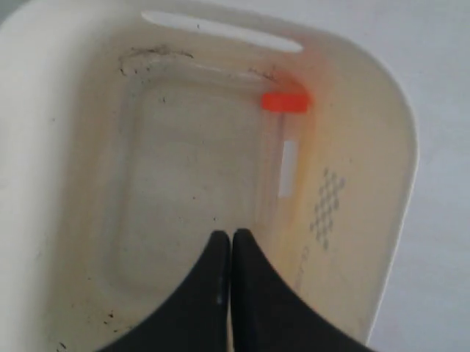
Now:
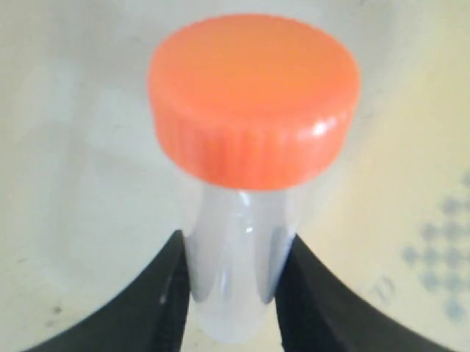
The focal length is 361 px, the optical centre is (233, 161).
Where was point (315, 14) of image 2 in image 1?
[251, 111]
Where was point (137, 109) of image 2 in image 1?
[162, 173]
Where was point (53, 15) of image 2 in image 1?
[118, 127]
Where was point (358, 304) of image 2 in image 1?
on the gripper
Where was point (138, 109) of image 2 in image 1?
[162, 173]
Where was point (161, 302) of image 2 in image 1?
on the gripper
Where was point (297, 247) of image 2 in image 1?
on the gripper
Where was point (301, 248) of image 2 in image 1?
on the gripper
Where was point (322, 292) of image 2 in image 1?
on the gripper
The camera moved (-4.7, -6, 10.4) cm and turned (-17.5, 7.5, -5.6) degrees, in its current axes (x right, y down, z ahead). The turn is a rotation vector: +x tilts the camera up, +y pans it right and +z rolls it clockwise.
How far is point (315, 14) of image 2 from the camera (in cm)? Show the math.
Match in image 1: (251, 111)
Lens distortion: small
With the camera's turn undone = (251, 111) rotated by (17.5, -7.5, 5.6) degrees = (214, -11)
Disparity in x = 214 - 315 = -101 px
Pixels from centre = 214 - 233 = -19 px
Depth = (focal length * move right - pixels from centre * move ahead) / disparity = (361 * (-4.7) - (-19) * 10.4) / (-101) = (-1696.7 - (-197.6)) / (-101) = -1499.1 / (-101) = 14.8 cm
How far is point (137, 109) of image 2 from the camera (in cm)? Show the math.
Match in image 1: (162, 173)
Lens distortion: small
With the camera's turn undone = (162, 173) rotated by (17.5, -7.5, 5.6) degrees = (112, 48)
Disparity in y = 48 - 109 = -61 px
Pixels from centre = 48 - 161 = -113 px
Depth = (focal length * move down - pixels from centre * move ahead) / disparity = (361 * (-6) - (-113) * 10.4) / (-61) = (-2166 - (-1175.2)) / (-61) = -990.8 / (-61) = 16.2 cm
